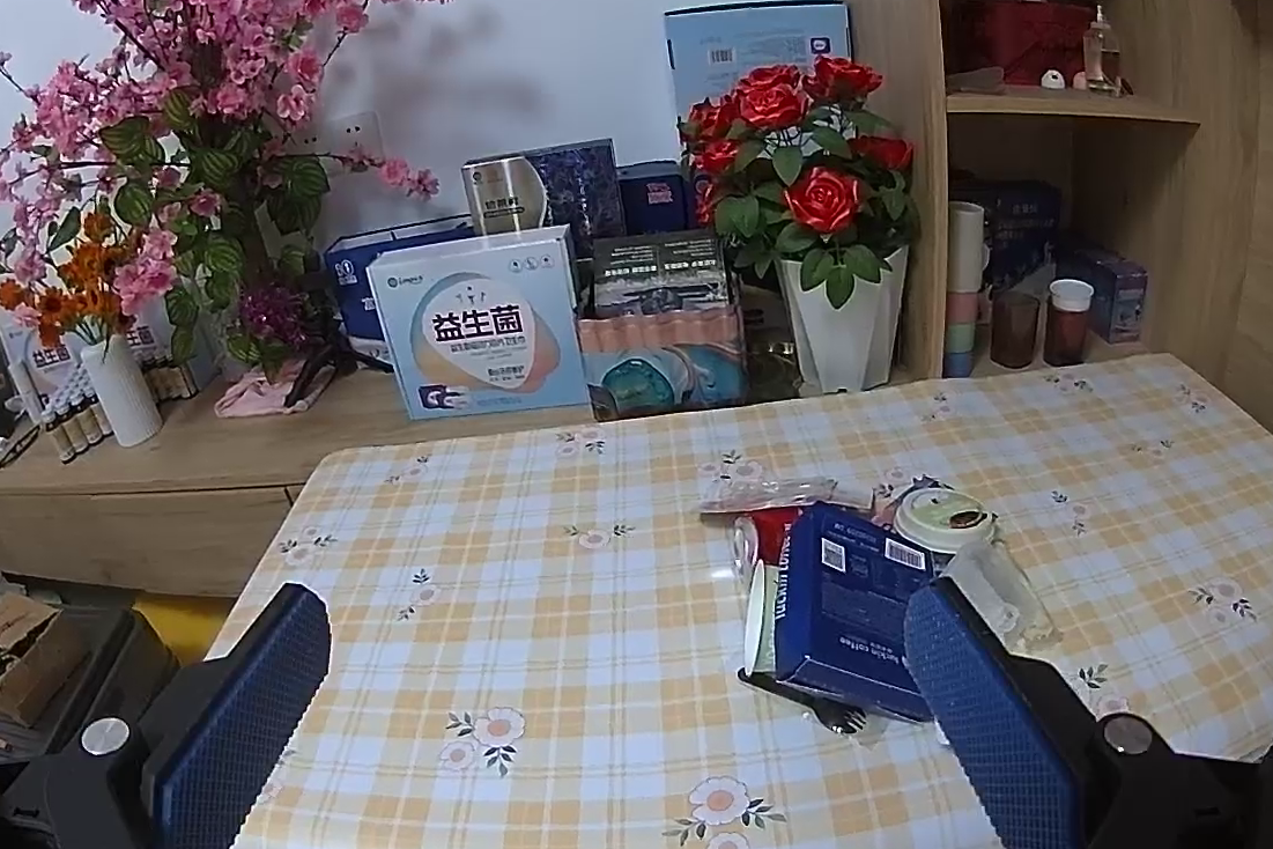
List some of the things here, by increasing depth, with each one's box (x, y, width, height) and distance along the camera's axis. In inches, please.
- dark blue box: [774, 505, 165, 217]; 18.3 in
- round plastic container: [893, 486, 103, 70]; 21.0 in
- red rose bouquet: [681, 56, 237, 253]; 27.9 in
- white flower vase: [778, 246, 130, 147]; 33.8 in
- light blue box: [368, 226, 221, 194]; 36.7 in
- cardboard box: [665, 0, 186, 119]; 37.1 in
- white flower vase: [80, 337, 82, 111]; 40.1 in
- dark blue box: [620, 161, 73, 74]; 40.3 in
- white and blue box: [325, 215, 149, 148]; 43.0 in

